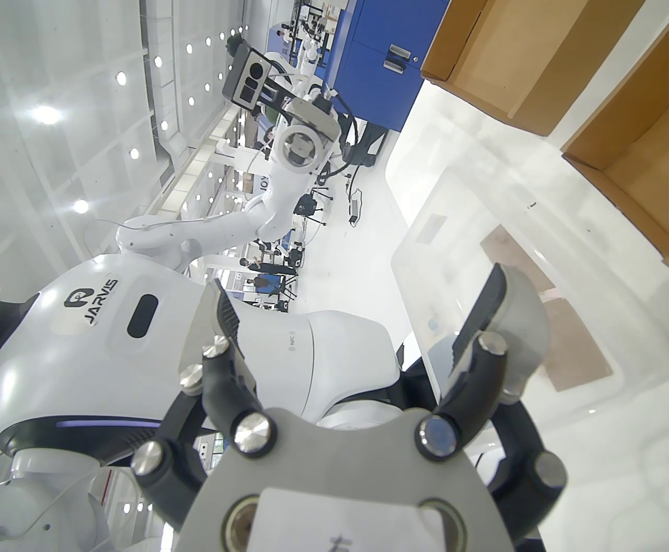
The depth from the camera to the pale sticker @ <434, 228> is 17 inches.
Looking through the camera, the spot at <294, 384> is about 17 inches away.
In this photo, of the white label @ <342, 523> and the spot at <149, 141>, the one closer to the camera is the white label @ <342, 523>.
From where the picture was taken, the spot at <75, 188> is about 129 inches away.
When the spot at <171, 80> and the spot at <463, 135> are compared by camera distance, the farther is the spot at <171, 80>.
